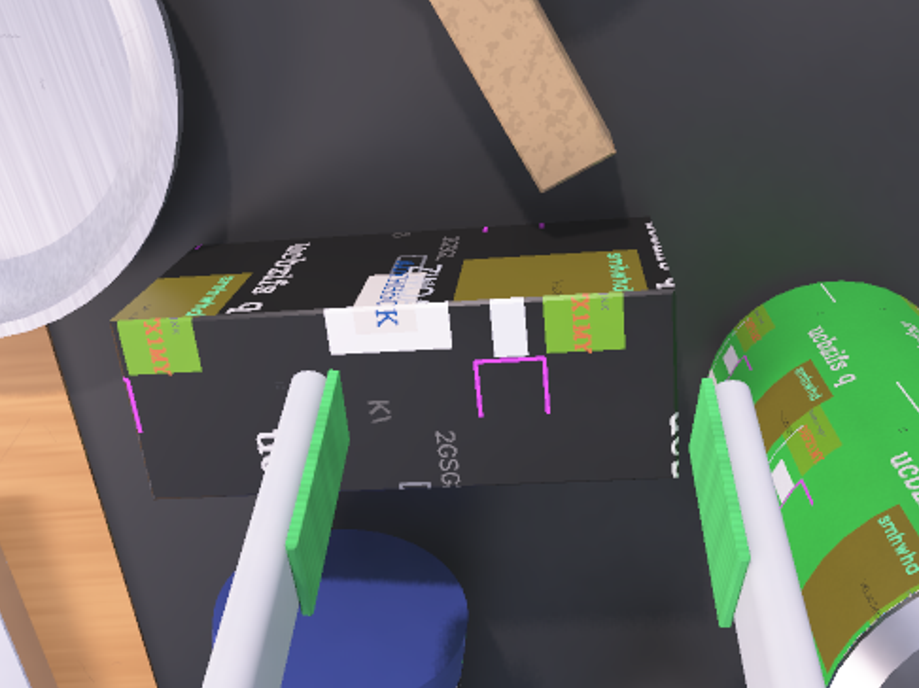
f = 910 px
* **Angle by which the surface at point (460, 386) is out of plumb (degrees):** 90
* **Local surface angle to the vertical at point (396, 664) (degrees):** 0
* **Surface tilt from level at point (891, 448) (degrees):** 90
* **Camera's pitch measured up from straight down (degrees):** 26
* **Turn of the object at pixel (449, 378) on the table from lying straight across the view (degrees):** 6
